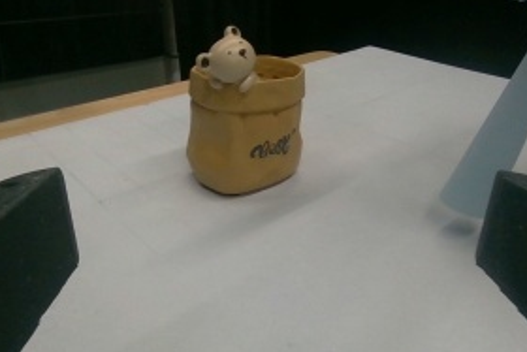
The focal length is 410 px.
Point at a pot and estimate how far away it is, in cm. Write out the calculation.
Position in the image: (247, 138)
Endpoints: (243, 193), (248, 41)
Span in pixels = √((248 − 243)² + (193 − 41)²) = 152 px
Actual span ≈ 9.7 cm
Depth = focal length × actual span ÷ span in pixels = 410 × 9.7 ÷ 152 = 26.2 cm
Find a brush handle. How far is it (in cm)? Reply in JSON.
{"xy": [518, 106], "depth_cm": 20.8}
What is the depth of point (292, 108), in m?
0.272
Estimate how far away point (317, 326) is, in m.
0.191
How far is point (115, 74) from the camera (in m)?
1.715
